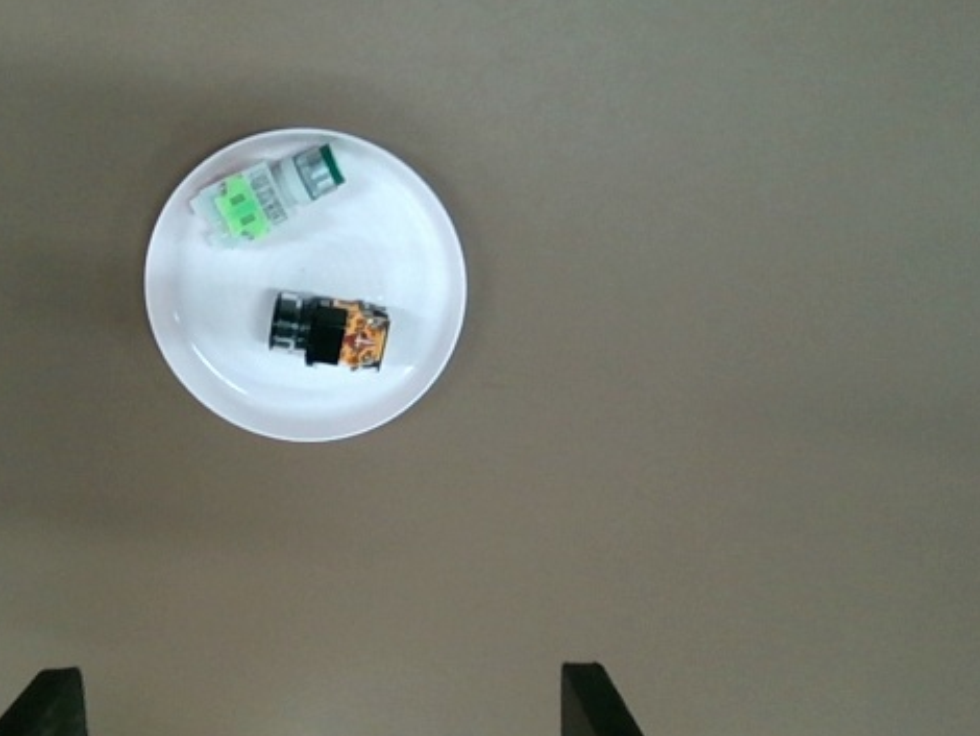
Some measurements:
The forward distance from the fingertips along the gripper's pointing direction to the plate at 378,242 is 32.0cm.
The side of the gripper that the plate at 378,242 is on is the right.
